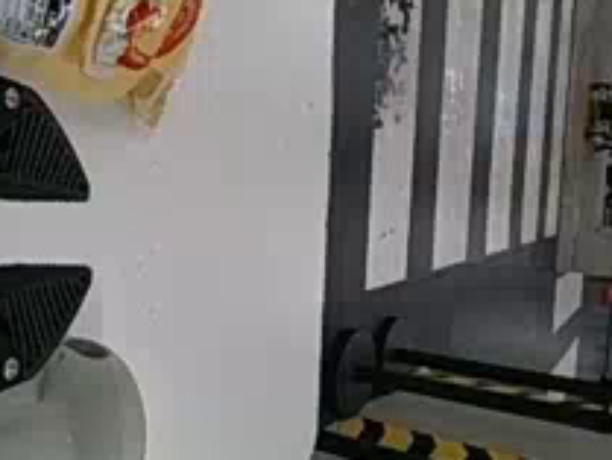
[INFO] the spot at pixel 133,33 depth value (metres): 0.28
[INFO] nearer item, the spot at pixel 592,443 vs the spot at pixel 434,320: spot at pixel 592,443
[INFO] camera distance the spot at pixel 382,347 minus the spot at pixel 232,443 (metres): 2.10
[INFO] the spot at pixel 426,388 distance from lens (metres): 2.18
